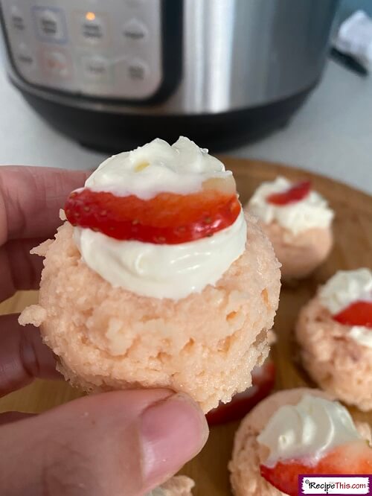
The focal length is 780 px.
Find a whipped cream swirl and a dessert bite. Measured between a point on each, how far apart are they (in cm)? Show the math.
Whipped cream swirl: pixel (160, 258), depth: about 13.7 cm
Dessert bite: pixel (158, 278), depth: about 13.8 cm
Difference across the image: about 0.4 cm
Depth difference = 13.8 - 13.7 = 0.1 cm
Straight-line distance = sqrt(difference across the image^2 + depth difference^2) = sqrt(0.4^2 + 0.1^2) = 0.4 cm
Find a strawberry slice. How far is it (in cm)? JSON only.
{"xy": [154, 214], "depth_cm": 13.7}
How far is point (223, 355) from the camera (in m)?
0.14
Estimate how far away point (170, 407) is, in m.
0.14
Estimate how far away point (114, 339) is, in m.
0.14
